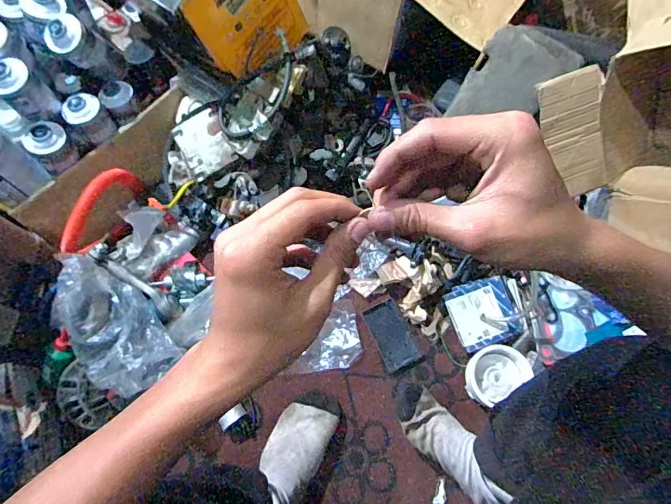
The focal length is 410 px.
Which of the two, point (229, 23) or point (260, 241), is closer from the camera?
point (260, 241)

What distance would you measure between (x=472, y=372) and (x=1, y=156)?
85.5 centimetres

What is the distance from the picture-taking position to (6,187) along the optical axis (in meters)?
0.686

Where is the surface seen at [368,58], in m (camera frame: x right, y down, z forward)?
(0.067, -0.386, 0.824)

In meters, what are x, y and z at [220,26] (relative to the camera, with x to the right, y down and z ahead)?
(-0.178, -0.350, 0.639)

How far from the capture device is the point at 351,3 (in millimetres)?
757

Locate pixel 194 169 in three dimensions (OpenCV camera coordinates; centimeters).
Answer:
(-26.2, -15.3, 76.3)

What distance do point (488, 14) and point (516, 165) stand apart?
0.661 metres

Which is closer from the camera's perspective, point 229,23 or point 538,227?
point 538,227

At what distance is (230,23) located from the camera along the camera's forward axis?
646mm

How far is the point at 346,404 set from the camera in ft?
2.379

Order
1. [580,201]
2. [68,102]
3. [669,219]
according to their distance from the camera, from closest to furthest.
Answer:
[669,219], [68,102], [580,201]

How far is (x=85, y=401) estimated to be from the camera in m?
0.658

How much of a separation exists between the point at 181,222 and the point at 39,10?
399mm

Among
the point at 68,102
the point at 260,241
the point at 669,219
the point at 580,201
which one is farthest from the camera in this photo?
the point at 580,201

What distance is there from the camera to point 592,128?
24.81 inches

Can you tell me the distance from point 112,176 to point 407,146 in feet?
2.160

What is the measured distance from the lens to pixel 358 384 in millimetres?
736

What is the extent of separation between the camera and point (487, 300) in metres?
0.732

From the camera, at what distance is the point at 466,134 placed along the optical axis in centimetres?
21.3

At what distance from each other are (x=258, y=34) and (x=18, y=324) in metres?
0.595

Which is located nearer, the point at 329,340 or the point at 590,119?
the point at 590,119

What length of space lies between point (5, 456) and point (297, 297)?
1.864 feet
